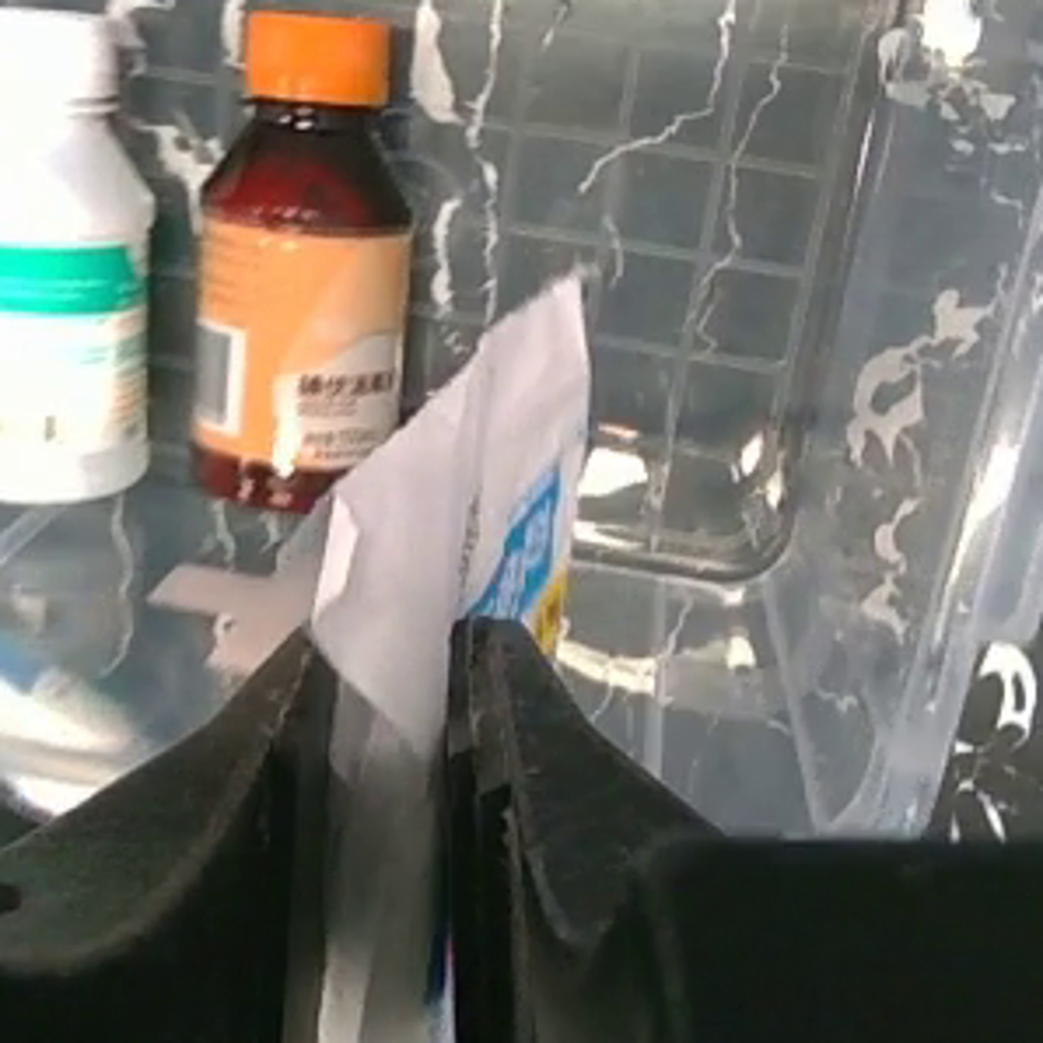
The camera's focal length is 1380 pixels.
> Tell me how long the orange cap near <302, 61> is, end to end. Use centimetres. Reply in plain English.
Physically, the orange cap near <302, 61> is about 2.7 centimetres in length.
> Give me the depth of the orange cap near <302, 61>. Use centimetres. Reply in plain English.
From where the picture was taken, the orange cap near <302, 61> is about 26.4 centimetres away.
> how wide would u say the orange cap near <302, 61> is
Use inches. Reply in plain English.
In reality, the orange cap near <302, 61> is 0.6 inches wide.
